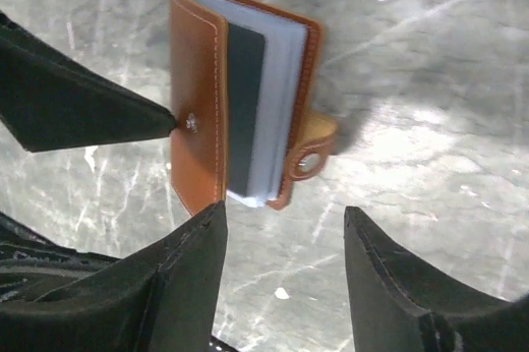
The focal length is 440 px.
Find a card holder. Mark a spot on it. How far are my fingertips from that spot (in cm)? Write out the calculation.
Where the fingertips would meet: pixel (282, 213), depth: about 14.9 cm
Card holder: pixel (195, 68), depth: about 18.5 cm
Forward = object depth - fingertip depth = 18.5 - 14.9 = 3.6 cm
Right of the fingertips: about -3.8 cm
Down from the fingertips: about -5.6 cm
Straight-line distance = sqrt(forward^2 + right^2 + down^2) = sqrt(3.6^2 + (-3.8)^2 + (-5.6)^2) = 7.7 cm
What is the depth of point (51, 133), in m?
0.209
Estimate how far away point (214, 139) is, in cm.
18.7
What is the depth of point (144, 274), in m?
0.085
